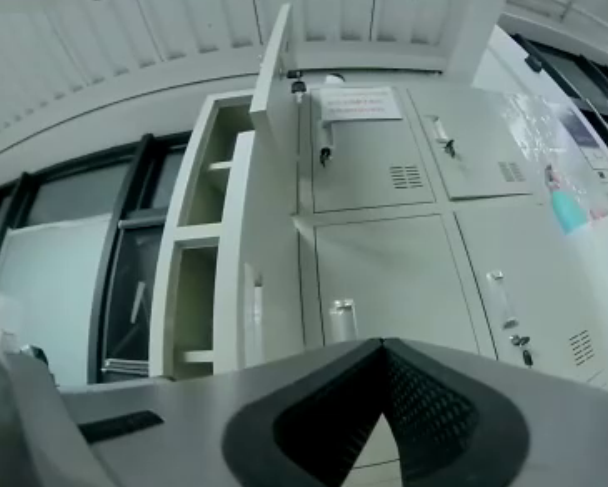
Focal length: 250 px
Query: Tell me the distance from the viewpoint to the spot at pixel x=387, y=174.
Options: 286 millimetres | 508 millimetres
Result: 508 millimetres
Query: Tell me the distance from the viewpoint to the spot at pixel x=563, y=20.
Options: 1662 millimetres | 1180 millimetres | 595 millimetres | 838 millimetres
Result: 1662 millimetres
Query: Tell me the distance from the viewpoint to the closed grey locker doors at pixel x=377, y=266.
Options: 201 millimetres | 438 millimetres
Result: 438 millimetres
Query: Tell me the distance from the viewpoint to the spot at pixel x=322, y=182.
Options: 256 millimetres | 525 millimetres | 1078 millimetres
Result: 525 millimetres
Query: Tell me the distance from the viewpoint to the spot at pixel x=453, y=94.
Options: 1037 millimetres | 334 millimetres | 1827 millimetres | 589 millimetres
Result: 589 millimetres
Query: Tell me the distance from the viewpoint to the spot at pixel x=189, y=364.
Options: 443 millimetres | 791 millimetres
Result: 443 millimetres
